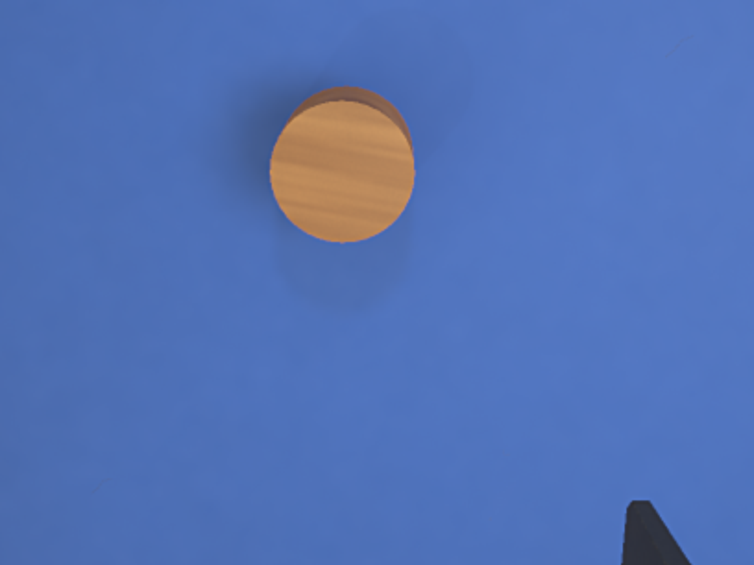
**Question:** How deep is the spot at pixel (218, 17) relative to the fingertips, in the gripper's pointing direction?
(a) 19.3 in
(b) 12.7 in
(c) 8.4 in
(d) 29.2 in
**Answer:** c

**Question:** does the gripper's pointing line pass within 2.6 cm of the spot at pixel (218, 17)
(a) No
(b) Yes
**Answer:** a

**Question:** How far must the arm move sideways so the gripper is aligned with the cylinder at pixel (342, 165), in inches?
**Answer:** 0.5 in right

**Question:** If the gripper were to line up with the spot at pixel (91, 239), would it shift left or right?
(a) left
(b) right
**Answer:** a

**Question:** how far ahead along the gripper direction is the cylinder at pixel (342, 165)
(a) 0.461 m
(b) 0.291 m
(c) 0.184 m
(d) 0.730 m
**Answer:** c

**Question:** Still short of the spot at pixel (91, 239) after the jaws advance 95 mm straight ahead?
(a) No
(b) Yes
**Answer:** b

